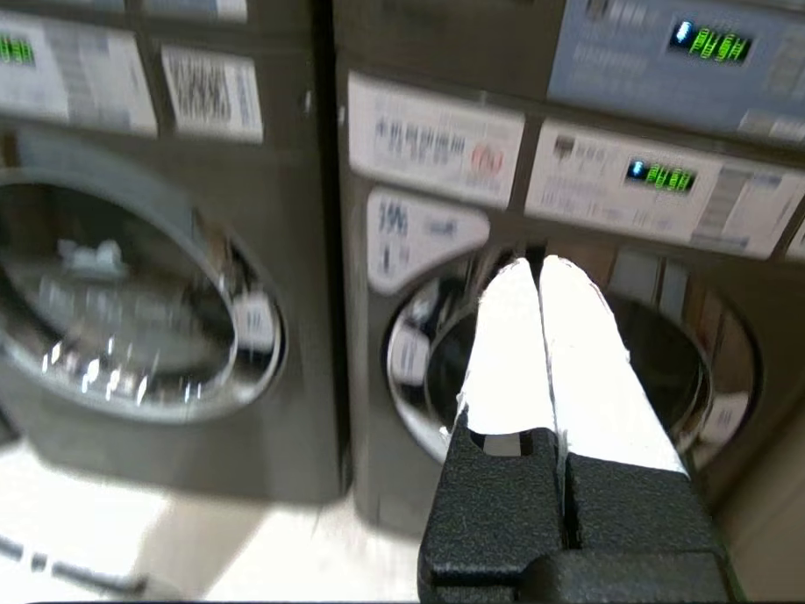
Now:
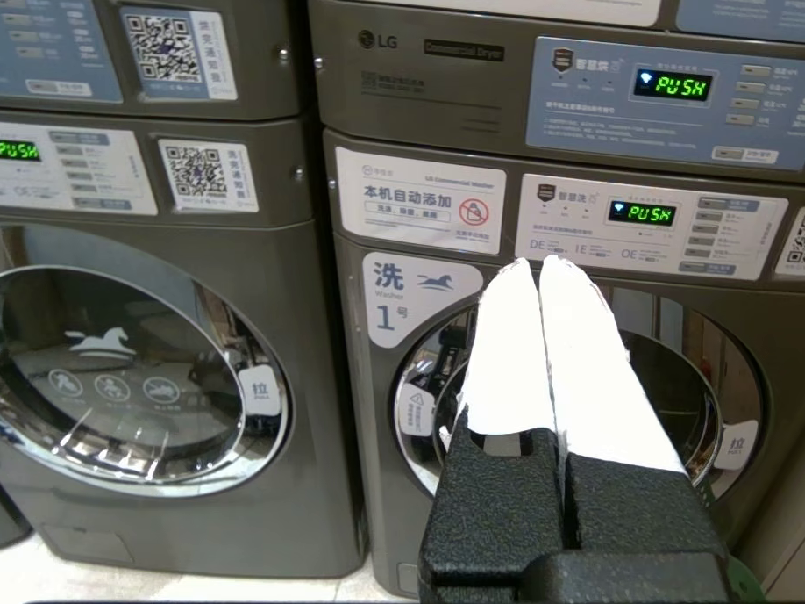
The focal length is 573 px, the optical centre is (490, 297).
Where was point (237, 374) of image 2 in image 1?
[231, 302]
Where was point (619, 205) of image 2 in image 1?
[637, 167]
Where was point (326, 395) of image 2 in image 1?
[320, 331]
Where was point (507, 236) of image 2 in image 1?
[518, 188]
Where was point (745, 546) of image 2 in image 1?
[718, 513]
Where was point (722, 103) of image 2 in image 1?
[759, 68]
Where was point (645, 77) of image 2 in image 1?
[682, 33]
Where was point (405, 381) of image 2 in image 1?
[401, 324]
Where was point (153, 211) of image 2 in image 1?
[152, 127]
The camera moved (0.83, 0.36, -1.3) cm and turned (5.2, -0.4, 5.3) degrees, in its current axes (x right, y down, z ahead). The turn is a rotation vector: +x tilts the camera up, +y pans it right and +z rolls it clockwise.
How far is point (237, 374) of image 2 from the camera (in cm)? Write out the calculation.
Match in image 1: (231, 302)
Lens distortion: small
Corrected for the turn = (231, 302) rotated by (-5.2, 0.4, -5.3) degrees = (238, 378)
Parallax in y = 378 - 374 = 4 px, too small to triangulate
Depth by eye: about 85.5 cm
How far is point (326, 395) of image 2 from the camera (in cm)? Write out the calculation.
Match in image 1: (320, 331)
Lens distortion: small
Corrected for the turn = (320, 331) rotated by (-5.2, 0.4, -5.3) degrees = (329, 399)
Parallax in y = 399 - 395 = 4 px, too small to triangulate
Depth by eye: about 91.0 cm
